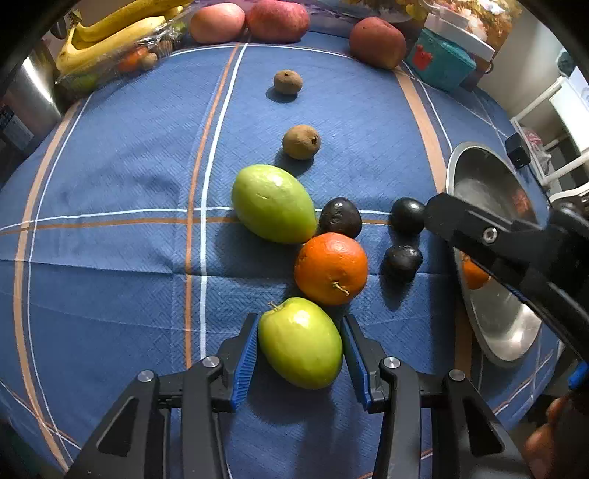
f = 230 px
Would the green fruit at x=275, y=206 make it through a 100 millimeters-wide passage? yes
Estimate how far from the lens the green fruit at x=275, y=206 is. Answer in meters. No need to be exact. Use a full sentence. From where the picture was taken, the green fruit at x=275, y=206 is about 0.11 meters away.
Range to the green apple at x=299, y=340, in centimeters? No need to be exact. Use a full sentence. From the viewpoint of this photo, the green apple at x=299, y=340 is 10 centimeters away.
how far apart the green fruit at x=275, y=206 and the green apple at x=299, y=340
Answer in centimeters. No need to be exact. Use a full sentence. The distance separating the green fruit at x=275, y=206 and the green apple at x=299, y=340 is roughly 6 centimeters.
